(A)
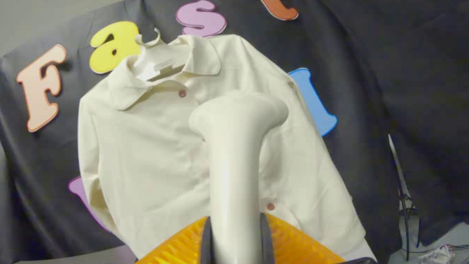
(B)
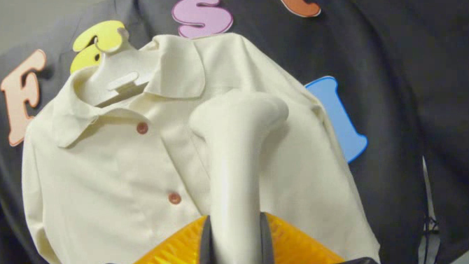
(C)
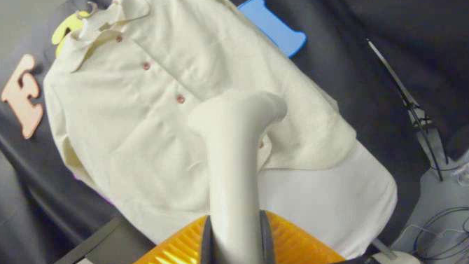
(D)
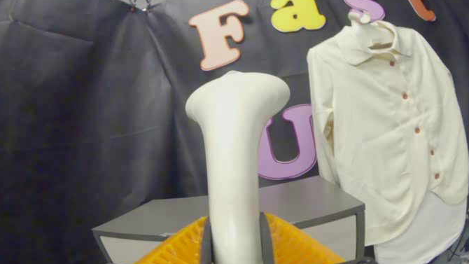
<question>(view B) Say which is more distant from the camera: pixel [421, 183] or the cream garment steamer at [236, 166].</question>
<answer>Pixel [421, 183]</answer>
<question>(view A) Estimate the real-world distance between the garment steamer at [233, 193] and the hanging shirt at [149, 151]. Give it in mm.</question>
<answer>268 mm</answer>
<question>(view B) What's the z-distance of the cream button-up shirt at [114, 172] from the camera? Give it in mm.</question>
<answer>234 mm</answer>
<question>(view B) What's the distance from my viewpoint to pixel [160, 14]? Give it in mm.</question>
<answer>688 mm</answer>
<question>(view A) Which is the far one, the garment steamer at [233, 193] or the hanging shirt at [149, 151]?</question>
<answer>The hanging shirt</answer>
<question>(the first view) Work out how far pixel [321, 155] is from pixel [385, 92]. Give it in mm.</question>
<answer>729 mm</answer>
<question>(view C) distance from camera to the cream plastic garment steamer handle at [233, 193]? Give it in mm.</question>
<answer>135 mm</answer>
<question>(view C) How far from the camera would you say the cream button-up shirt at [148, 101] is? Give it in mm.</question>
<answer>357 mm</answer>
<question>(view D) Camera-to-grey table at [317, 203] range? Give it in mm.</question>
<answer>383 mm</answer>
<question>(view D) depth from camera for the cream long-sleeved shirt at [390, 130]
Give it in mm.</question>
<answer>440 mm</answer>
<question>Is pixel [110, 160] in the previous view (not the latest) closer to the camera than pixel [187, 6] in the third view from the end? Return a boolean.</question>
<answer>True</answer>
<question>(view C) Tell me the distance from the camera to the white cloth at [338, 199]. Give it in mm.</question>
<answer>335 mm</answer>
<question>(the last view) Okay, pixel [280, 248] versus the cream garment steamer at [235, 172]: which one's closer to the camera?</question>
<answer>Pixel [280, 248]</answer>
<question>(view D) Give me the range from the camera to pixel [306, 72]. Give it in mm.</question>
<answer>817 mm</answer>
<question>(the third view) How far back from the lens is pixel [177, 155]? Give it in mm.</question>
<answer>344 mm</answer>
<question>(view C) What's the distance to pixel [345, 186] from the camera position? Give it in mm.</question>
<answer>338 mm</answer>
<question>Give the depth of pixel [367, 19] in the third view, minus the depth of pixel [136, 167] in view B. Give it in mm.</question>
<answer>485 mm</answer>
